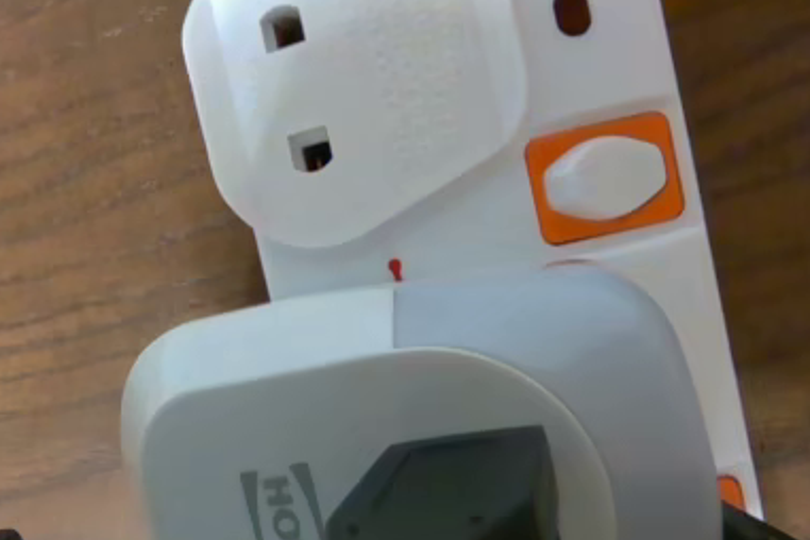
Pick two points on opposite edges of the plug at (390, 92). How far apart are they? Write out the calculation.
Physical size ≈ 4.7 cm
Endpoints: (194, 92), (526, 92)
Size in pixels = 526 - 194 = 332 px
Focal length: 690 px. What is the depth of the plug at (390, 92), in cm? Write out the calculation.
Distance from the camera = focal length × physical size / size in pixels = 690 × 4.7 / 332 = 9.8 cm
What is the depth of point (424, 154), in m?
0.096
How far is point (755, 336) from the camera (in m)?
0.114
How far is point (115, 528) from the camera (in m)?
0.153
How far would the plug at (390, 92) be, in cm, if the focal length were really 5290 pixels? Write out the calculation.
Distance from the camera = focal length × physical size / size in pixels = 5290 × 4.7 / 332 = 74.9 cm
